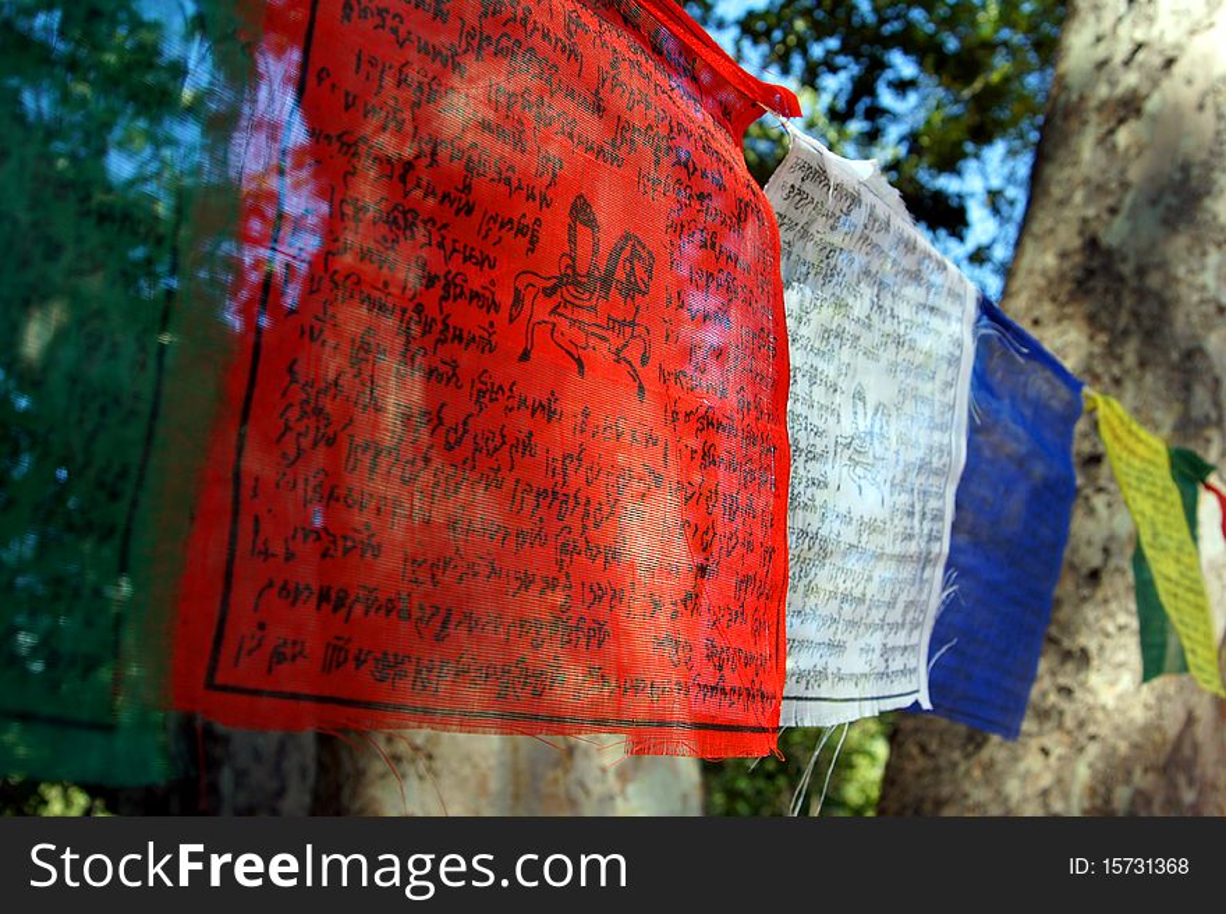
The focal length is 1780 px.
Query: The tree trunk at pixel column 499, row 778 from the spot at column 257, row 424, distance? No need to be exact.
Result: 1.6m.
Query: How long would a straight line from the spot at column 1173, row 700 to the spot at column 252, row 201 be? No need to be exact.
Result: 1.9m.
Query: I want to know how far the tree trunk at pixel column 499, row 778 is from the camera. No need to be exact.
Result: 2.8m.
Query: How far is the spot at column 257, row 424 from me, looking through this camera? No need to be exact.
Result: 1.4m.
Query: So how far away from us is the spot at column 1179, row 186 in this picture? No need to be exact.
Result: 2.9m.
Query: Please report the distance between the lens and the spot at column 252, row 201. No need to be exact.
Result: 1.4m.
